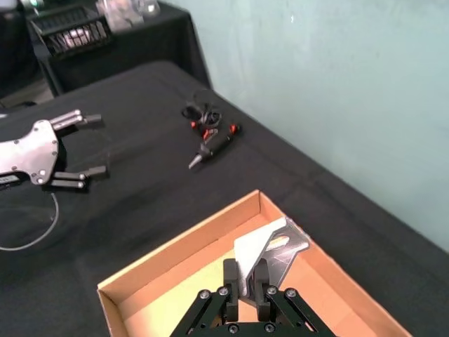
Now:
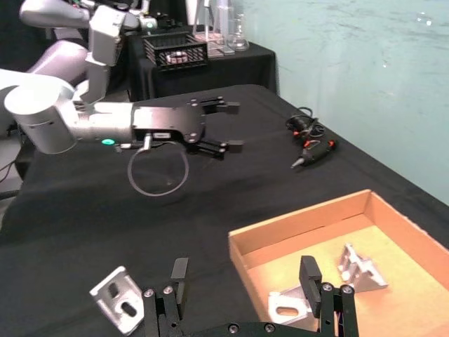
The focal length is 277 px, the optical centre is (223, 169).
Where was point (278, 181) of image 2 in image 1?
[175, 188]
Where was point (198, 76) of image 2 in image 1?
[108, 56]
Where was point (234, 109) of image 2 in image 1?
[98, 123]
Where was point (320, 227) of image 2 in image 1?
[213, 242]
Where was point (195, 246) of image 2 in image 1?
[75, 298]
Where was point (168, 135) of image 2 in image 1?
[15, 177]
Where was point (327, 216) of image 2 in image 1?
[218, 229]
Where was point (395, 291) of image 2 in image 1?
hidden
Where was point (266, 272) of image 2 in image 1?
[149, 316]
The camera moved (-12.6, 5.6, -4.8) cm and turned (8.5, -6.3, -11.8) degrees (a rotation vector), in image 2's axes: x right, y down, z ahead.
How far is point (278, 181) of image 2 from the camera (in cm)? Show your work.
In image 1: (175, 188)
Lens distortion: small
Without the rotation = (175, 188) rotated by (-8.5, 6.3, 11.8) degrees = (198, 222)
Parallax in x = 198 - 278 = -80 px
Pixels from centre = 198 - 223 = -25 px
Depth = (focal length * move right - pixels from centre * move ahead) / parallax = (277 * (-12.6) - (-25) * (-4.8)) / (-80) = (-3490.2 - 120) / (-80) = -3610.2 / (-80) = 45.1 cm
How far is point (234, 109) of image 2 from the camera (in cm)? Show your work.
In image 1: (98, 123)
Lens distortion: small
Without the rotation = (98, 123) rotated by (-8.5, 6.3, 11.8) degrees = (142, 145)
Parallax in x = 142 - 234 = -92 px
Pixels from centre = 142 - 223 = -81 px
Depth = (focal length * move right - pixels from centre * move ahead) / parallax = (277 * (-12.6) - (-81) * (-4.8)) / (-92) = (-3490.2 - 388.8) / (-92) = -3879 / (-92) = 42.2 cm
